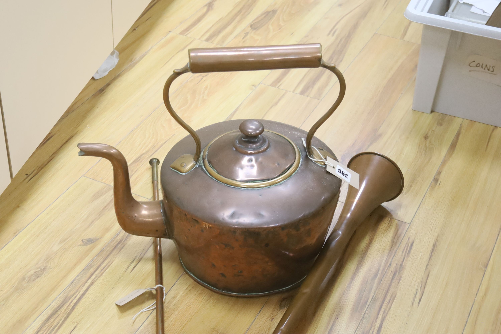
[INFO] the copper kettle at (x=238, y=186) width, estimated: 31.8 cm
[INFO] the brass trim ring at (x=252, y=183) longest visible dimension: 11.3 cm
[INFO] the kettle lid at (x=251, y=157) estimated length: 11.9 cm
